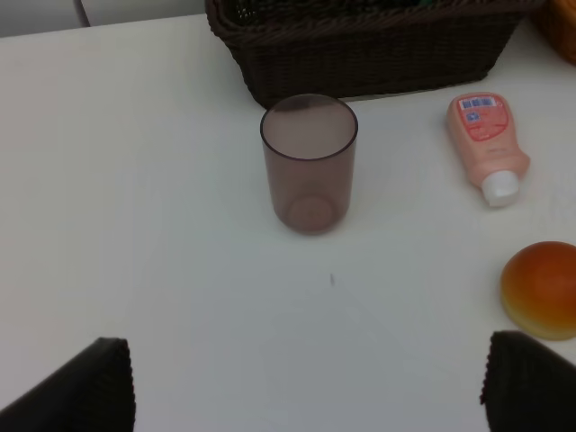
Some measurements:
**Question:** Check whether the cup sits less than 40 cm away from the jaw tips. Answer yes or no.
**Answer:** yes

